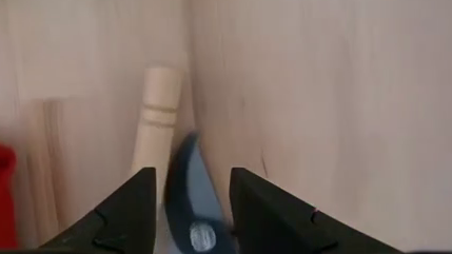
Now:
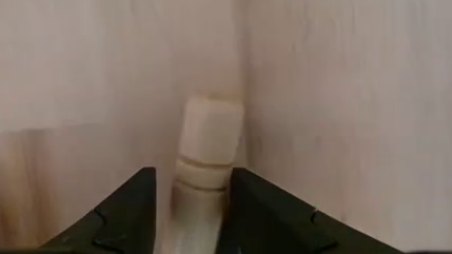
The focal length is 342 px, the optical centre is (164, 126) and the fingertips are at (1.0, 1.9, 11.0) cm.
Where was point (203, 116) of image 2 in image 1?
[157, 76]
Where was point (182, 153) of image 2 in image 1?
[144, 102]
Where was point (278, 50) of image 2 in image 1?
[212, 39]
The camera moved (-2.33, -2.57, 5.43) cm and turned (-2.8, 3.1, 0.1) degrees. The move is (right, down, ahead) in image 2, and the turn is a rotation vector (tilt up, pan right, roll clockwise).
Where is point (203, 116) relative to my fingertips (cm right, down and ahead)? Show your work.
In image 1: (157, 76)
Lens distortion: small
Corrected for the turn = (157, 76) rotated by (2.8, -3.1, -0.1) degrees = (138, 59)
Disparity in x = 138 - 203 = -65 px
Pixels from centre = 138 - 164 = -26 px
Depth = (focal length * move right - pixels from centre * move ahead) / disparity = (342 * (-2.33) - (-26) * 5.43) / (-65) = (-796.86 - (-141.18)) / (-65) = -655.68 / (-65) = 10.1 cm
Right of the camera = (x - centre x) * depth / focal length = (203 - 164) * 10.1 / 342 = 1.2 cm
Down from the camera = (y - centre y) * depth / focal length = (116 - 126) * 10.1 / 342 = -0.3 cm
Offset = (right, down, depth) - fingertips = (1.2, -0.3, 10.1) - (1.0, 1.9, 11.0) = (0.2, -2.2, -0.9) cm
Between the fingers? no
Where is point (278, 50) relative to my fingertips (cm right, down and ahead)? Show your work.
In image 1: (212, 39)
Lens distortion: small
Corrected for the turn = (212, 39) rotated by (2.8, -3.1, -0.1) degrees = (194, 21)
Disparity in x = 194 - 278 = -84 px
Pixels from centre = 194 - 164 = 30 px
Depth = (focal length * move right - pixels from centre * move ahead) / disparity = (342 * (-2.33) - 30 * 5.43) / (-84) = (-796.86 - 162.9) / (-84) = -959.76 / (-84) = 11.4 cm
Right of the camera = (x - centre x) * depth / focal length = (278 - 164) * 11.4 / 342 = 3.8 cm
Down from the camera = (y - centre y) * depth / focal length = (50 - 126) * 11.4 / 342 = -2.5 cm
Offset = (right, down, depth) - fingertips = (3.8, -2.5, 11.4) - (1.0, 1.9, 11.0) = (2.8, -4.4, 0.4) cm
Between the fingers? no
